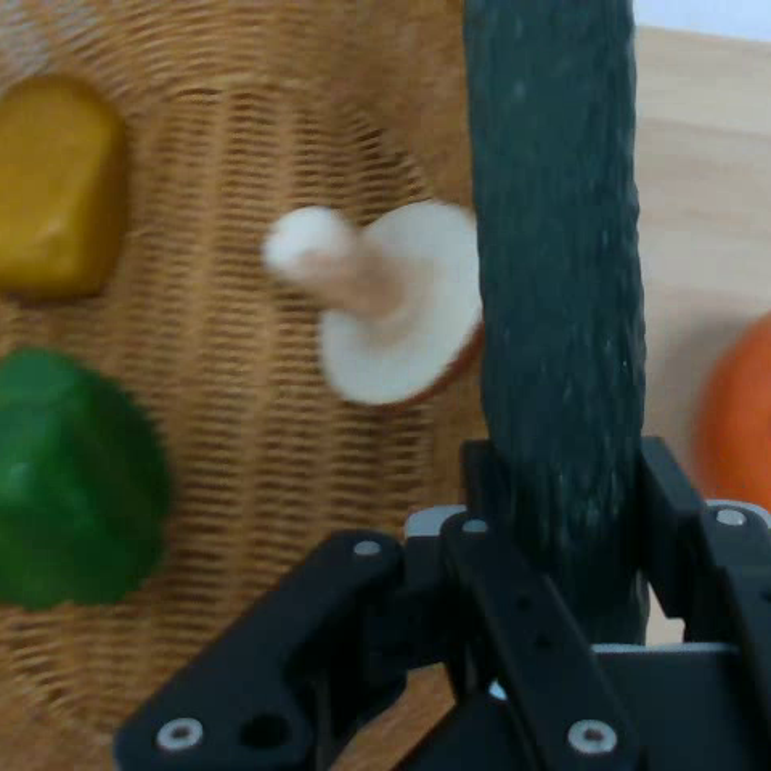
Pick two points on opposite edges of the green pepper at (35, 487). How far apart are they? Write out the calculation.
Real size ≈ 8.3 cm
Edge pixels: (24, 348), (46, 606)
Size in pixels = √((46 - 24)² + (606 - 348)²) = 259 px
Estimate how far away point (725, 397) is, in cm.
30.5
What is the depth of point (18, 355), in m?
0.29
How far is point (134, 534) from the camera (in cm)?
31.1
